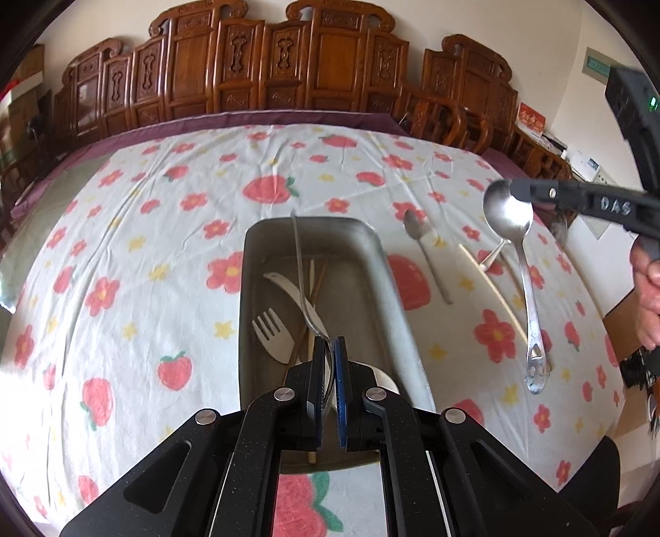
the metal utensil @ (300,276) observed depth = 0.248 metres
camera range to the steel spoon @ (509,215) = 0.156 metres
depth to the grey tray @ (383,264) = 0.218 metres
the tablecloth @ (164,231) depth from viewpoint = 0.276 metres
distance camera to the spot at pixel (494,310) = 0.266 metres
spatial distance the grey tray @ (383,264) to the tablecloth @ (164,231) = 0.272 metres
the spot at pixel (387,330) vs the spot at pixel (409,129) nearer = the spot at pixel (387,330)
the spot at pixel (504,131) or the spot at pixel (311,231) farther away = the spot at pixel (504,131)
